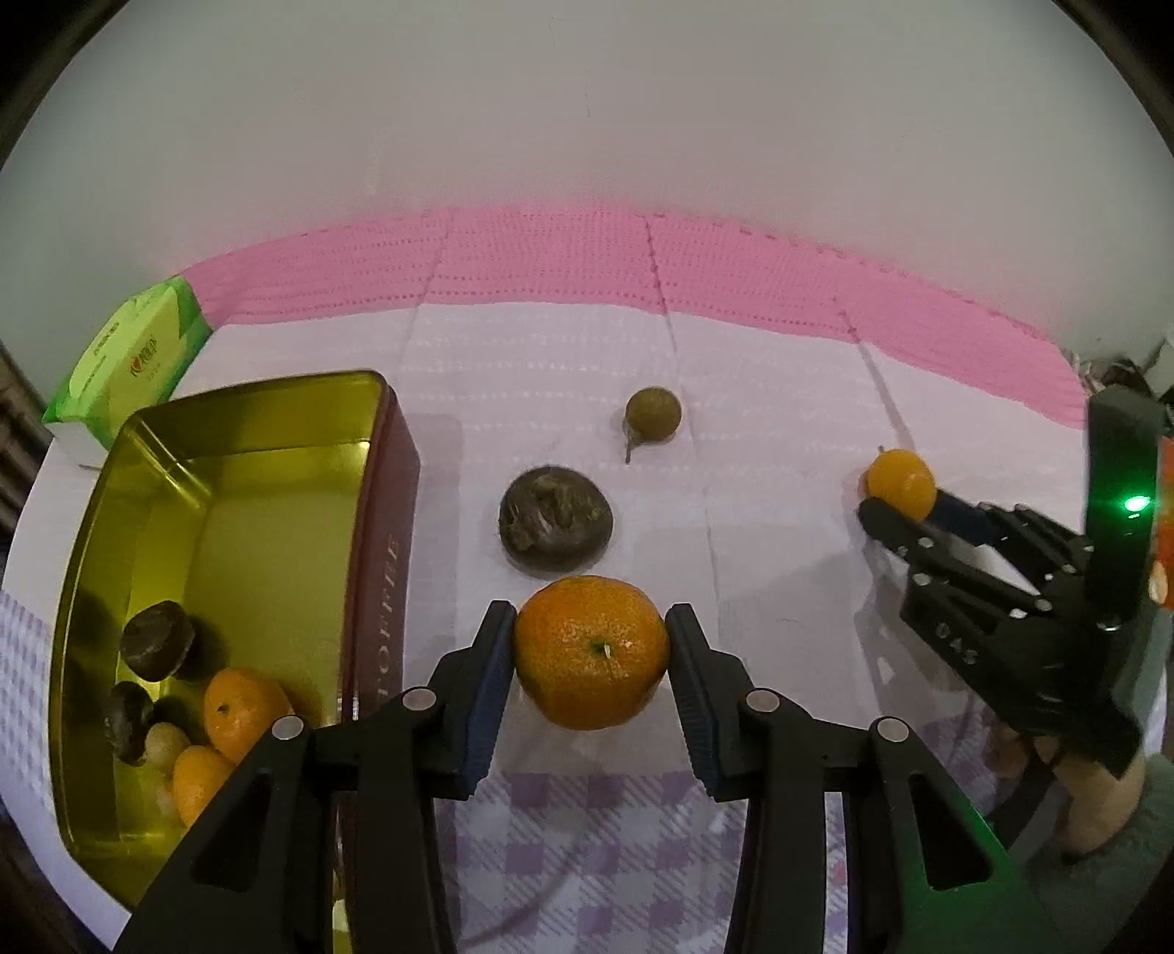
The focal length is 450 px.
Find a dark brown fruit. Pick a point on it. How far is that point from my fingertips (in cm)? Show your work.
Where the fingertips would meet: at (588, 613), depth ≈ 13.1 cm
Dark brown fruit: at (556, 521), depth ≈ 16.3 cm
Forward = object depth − fingertip depth = 16.3 − 13.1 = 3.2 cm
Right of the fingertips ≈ -1.2 cm
Down from the fingertips ≈ -2.6 cm
Total distance = √(forward² + right² + down²) = √(3.2² + (-1.2)² + (-2.6)²) = 4.3 cm
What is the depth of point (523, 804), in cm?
12.9
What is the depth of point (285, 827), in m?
0.04
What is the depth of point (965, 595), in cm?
11.8
